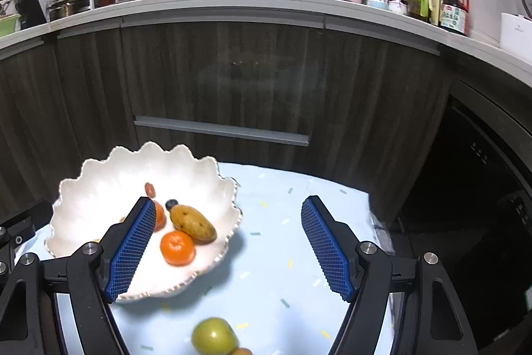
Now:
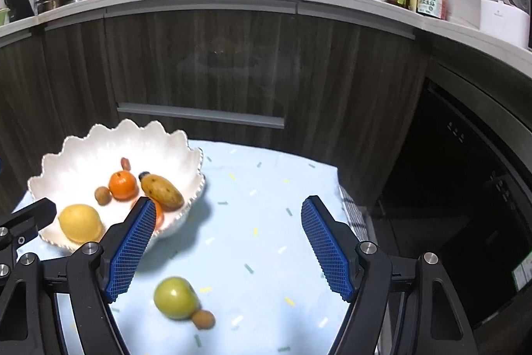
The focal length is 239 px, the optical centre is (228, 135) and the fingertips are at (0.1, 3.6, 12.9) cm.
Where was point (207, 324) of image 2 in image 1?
out of view
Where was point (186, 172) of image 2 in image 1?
[217, 202]
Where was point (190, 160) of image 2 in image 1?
[221, 190]
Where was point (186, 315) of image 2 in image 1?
[225, 354]
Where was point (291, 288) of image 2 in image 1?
[325, 320]
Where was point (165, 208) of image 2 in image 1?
[197, 242]
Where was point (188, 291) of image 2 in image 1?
[227, 332]
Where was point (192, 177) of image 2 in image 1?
[225, 209]
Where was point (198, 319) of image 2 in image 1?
out of view
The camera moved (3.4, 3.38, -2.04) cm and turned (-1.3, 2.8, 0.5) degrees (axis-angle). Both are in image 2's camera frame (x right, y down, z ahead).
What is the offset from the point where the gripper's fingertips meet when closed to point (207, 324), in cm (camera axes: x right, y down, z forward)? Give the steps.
Same point in image 1: out of view, so can't triangulate
Depth ≈ 18.9 cm
Right of the camera ≈ -2.1 cm
Down from the camera ≈ 19.3 cm
Offset = (right, down, depth) - fingertips = (-2.1, 19.3, 18.9) - (0.1, 3.6, 12.9) = (-2.2, 15.7, 6.0) cm
Between the fingers? no
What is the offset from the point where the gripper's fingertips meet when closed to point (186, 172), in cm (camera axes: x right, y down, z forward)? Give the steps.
Same point in image 1: (217, 202)
Lens distortion: small
Corrected for the turn = (217, 202) rotated by (1.3, -2.8, -0.5) degrees = (206, 197)
Parallax in y = 197 - 172 = 25 px
Pixels from centre = 197 - 135 = 62 px
Depth = (focal length * move down - pixels from centre * move ahead) / parallax = (239 * 3.38 - 62 * (-2.04)) / 25 = (807.82 - (-126.48)) / 25 = 934.3 / 25 = 37.4 cm
Right of the camera ≈ -6.7 cm
Down from the camera ≈ 5.9 cm
Offset = (right, down, depth) - fingertips = (-6.7, 5.9, 37.4) - (0.1, 3.6, 12.9) = (-6.8, 2.3, 24.5) cm
Between the fingers? no
